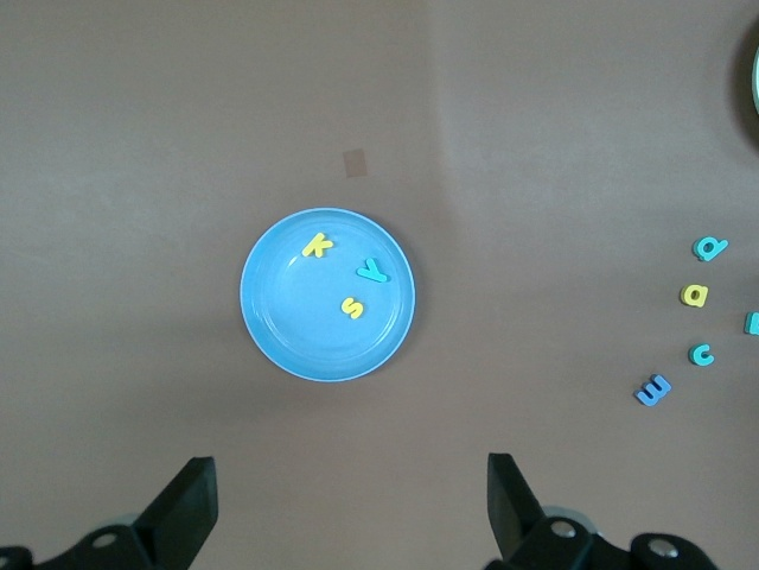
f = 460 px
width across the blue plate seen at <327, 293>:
0.196 m
